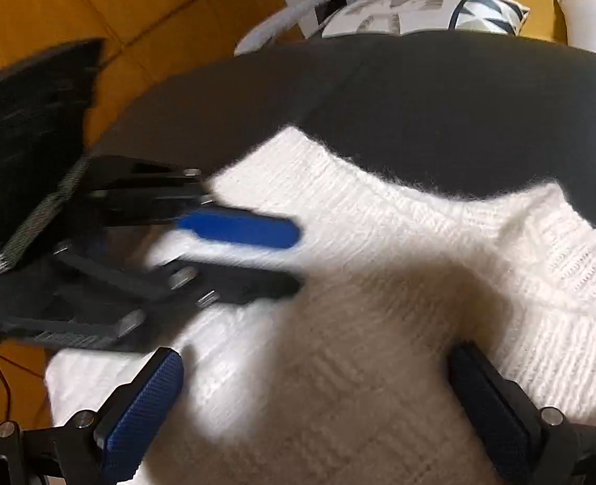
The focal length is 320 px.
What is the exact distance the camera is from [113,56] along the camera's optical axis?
0.824m

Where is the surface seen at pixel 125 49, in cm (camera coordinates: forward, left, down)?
(84.4, 59.2, -65.8)

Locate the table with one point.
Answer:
(475, 106)

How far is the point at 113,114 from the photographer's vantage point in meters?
0.903

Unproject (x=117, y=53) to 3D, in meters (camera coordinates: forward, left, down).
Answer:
(0.831, 0.613, -0.637)

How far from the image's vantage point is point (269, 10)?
46.65 inches

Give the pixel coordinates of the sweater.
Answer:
(370,432)

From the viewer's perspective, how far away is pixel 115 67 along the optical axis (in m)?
0.846

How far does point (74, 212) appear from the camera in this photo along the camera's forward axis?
0.101 m

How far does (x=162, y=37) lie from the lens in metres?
0.922

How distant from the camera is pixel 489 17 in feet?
1.573

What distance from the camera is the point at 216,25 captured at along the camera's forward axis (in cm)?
105.1
